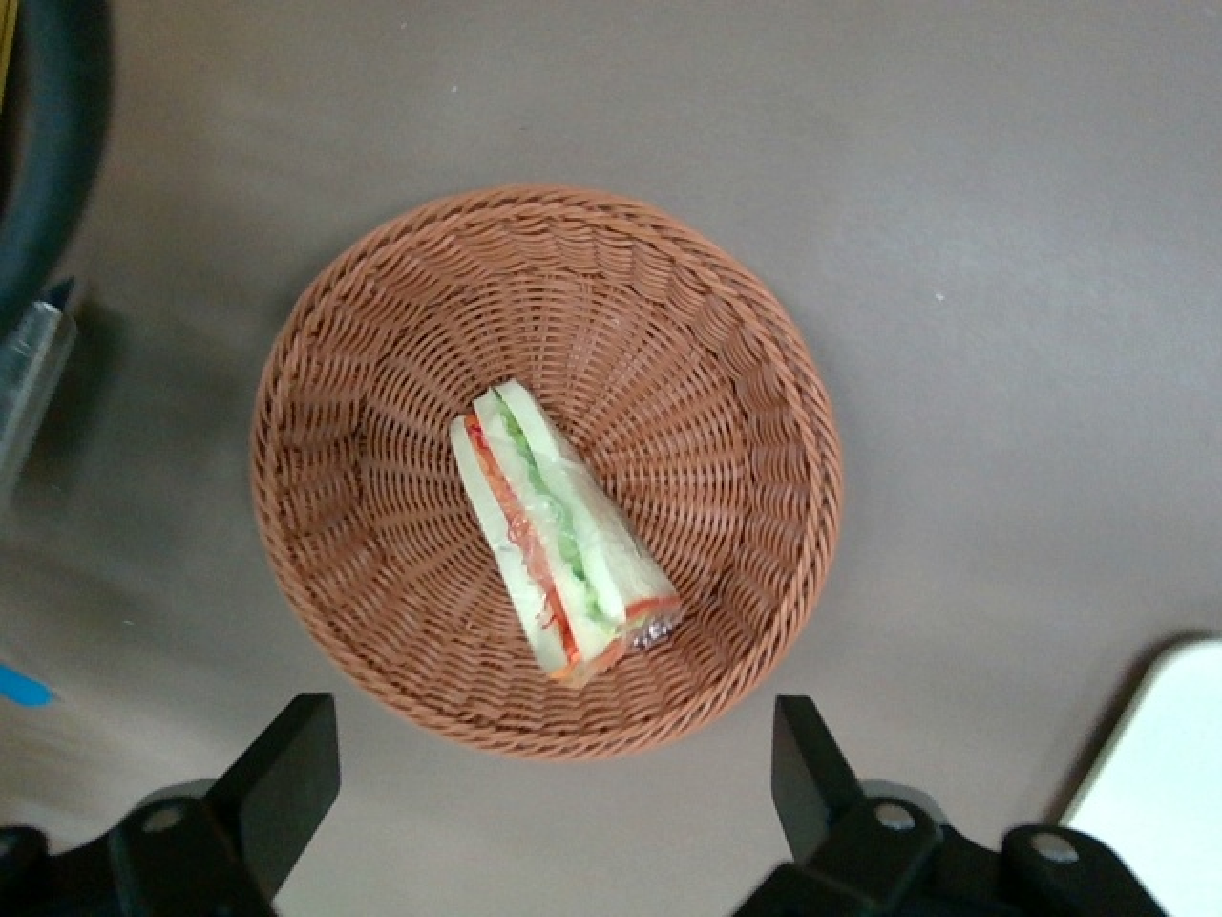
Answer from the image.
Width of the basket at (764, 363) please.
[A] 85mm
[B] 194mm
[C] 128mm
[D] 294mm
D
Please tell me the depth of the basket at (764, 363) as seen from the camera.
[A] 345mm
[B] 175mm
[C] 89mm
A
